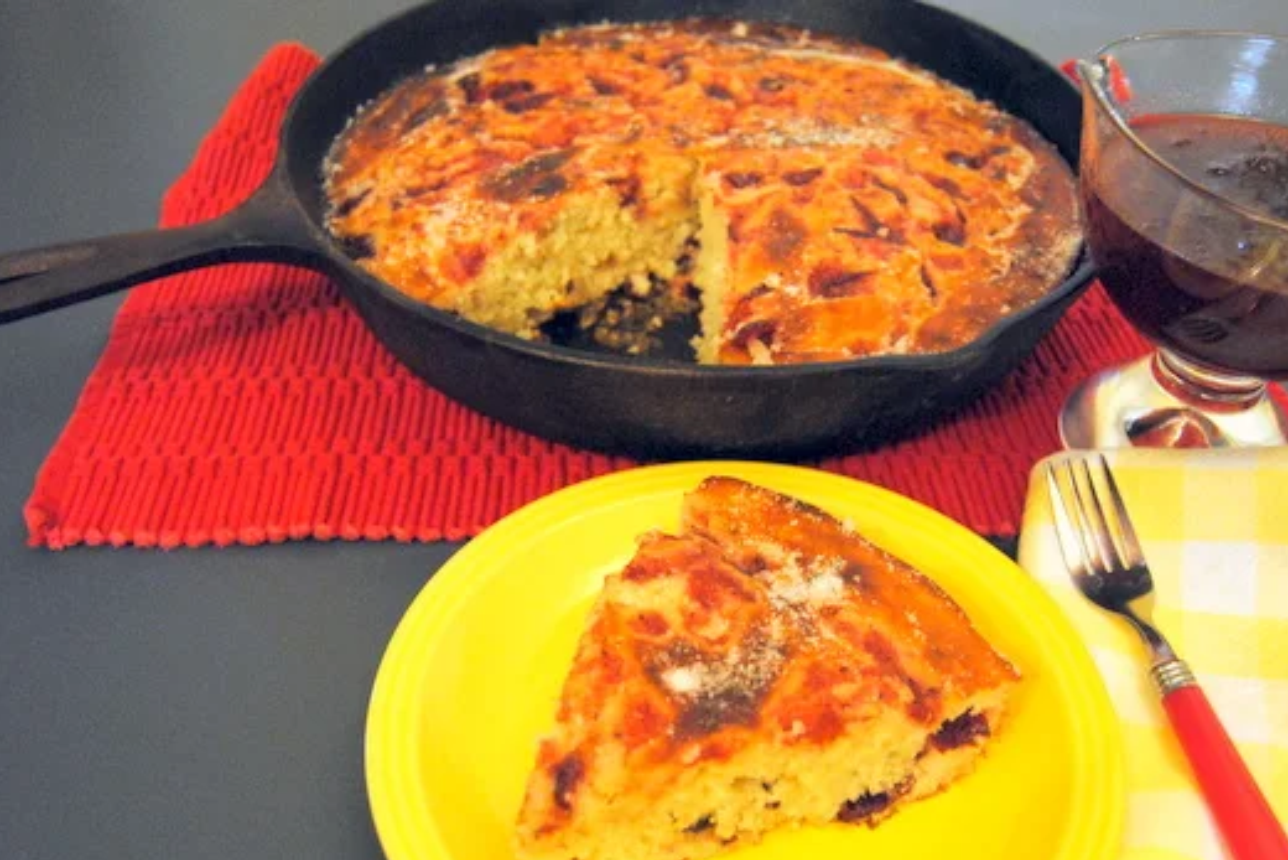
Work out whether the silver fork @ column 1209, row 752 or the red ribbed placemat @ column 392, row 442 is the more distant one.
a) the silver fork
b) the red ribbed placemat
b

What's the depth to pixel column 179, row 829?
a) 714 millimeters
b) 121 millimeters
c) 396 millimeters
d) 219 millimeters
c

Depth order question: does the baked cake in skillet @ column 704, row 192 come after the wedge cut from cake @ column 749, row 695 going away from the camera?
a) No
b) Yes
b

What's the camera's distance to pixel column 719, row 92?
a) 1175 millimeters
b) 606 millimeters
b

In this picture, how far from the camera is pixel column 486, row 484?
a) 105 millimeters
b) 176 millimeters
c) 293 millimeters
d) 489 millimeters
d

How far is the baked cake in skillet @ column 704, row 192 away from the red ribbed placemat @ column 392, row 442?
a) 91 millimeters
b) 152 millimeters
b

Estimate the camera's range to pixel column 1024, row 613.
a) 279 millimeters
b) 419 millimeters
b

